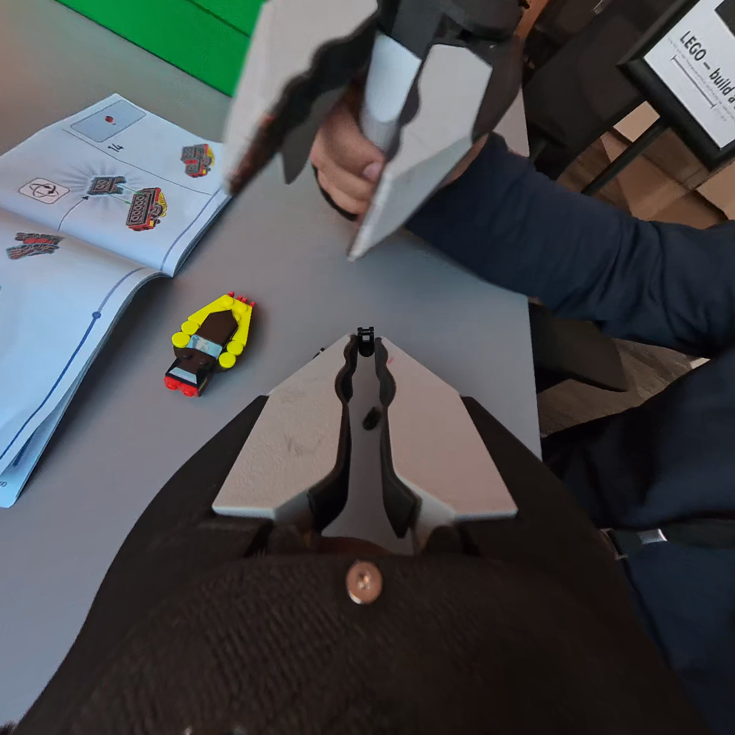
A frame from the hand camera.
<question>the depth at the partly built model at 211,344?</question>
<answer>About 0.158 m.</answer>
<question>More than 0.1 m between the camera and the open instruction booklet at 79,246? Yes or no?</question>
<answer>Yes.</answer>
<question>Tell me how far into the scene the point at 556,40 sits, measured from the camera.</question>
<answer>About 2.172 m.</answer>
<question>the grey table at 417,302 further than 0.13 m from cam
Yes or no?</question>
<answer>Yes.</answer>
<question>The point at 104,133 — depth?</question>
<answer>About 0.205 m.</answer>
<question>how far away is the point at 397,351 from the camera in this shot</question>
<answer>About 0.117 m.</answer>
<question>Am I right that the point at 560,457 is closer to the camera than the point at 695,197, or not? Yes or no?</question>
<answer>Yes.</answer>
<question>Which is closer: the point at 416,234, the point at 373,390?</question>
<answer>The point at 373,390.</answer>
